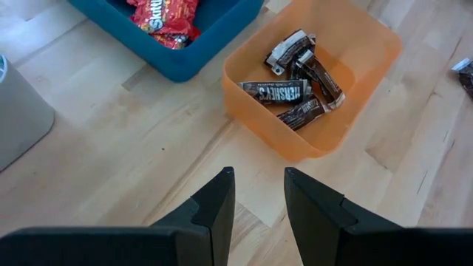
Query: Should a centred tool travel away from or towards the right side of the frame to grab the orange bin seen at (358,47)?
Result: towards
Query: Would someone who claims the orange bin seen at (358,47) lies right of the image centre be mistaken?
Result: no
